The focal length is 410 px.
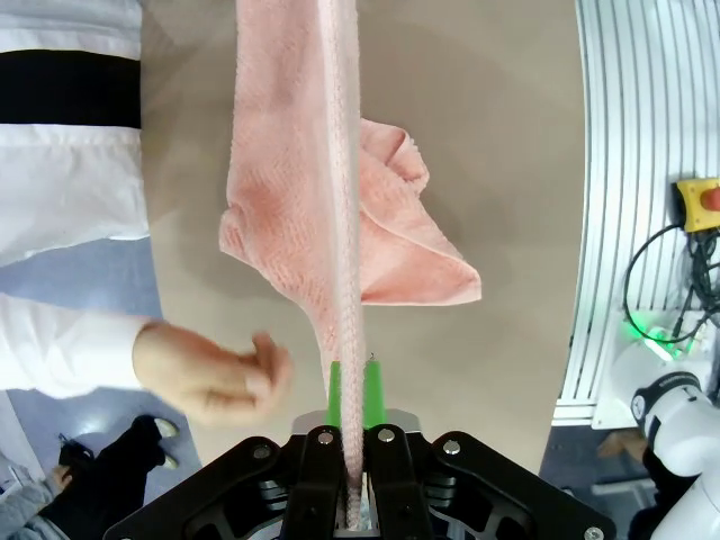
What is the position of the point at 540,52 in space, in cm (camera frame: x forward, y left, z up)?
(39.6, -21.4, 26.4)

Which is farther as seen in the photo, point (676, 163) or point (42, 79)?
point (676, 163)

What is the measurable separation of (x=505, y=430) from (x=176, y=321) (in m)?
0.523

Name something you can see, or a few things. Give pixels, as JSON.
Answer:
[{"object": "towel", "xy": [339, 203]}]

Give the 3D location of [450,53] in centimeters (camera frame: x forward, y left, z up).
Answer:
(41.7, -10.7, 25.9)

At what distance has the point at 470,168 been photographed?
0.452 m

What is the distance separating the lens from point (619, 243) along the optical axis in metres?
0.563

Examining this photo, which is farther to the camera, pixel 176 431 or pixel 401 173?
pixel 176 431

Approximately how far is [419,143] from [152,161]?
37.2cm

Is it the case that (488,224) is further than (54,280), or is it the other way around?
(54,280)

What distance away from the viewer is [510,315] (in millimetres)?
493

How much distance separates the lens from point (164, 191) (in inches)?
20.81

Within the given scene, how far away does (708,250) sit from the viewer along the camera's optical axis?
0.502m

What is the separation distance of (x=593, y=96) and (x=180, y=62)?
606 millimetres

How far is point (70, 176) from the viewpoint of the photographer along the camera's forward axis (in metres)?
0.411

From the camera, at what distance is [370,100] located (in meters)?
0.450

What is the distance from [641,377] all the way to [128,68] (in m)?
0.910

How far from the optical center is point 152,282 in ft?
5.293
